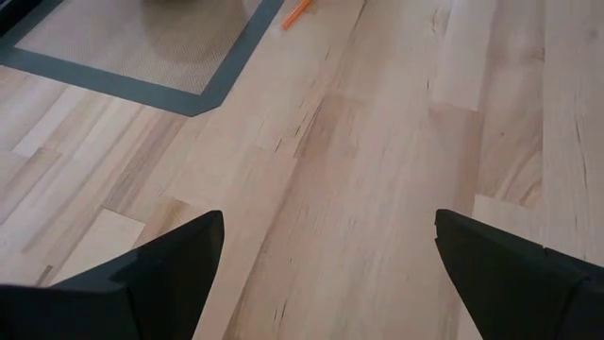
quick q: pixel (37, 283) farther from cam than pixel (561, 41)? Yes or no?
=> No
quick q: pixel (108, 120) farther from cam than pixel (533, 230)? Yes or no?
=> Yes
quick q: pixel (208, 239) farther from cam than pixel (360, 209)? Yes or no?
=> No
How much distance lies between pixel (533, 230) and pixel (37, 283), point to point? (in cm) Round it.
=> About 37 cm
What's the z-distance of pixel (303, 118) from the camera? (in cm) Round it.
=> About 28 cm
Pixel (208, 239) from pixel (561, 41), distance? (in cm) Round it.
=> About 40 cm
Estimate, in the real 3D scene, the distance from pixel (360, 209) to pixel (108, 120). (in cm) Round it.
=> About 25 cm
